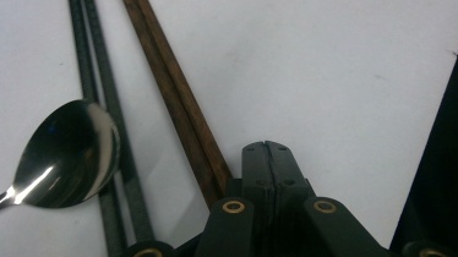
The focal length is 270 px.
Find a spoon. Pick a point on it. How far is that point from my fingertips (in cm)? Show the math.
Where the fingertips would meet: pixel (262, 164), depth ~ 11.4 cm
Spoon: pixel (69, 159), depth ~ 10.7 cm
Ahead = object depth - fingertip depth = 10.7 - 11.4 = -0.7 cm
Right of the fingertips ~ -7.9 cm
Down from the fingertips ~ -0.2 cm
Straight-line distance = sqrt(ahead**2 + right**2 + down**2) = sqrt((-0.7)**2 + (-7.9)**2 + (-0.2)**2) = 7.9 cm
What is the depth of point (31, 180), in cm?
10.6
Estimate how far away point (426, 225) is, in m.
0.117
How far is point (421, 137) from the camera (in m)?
0.127
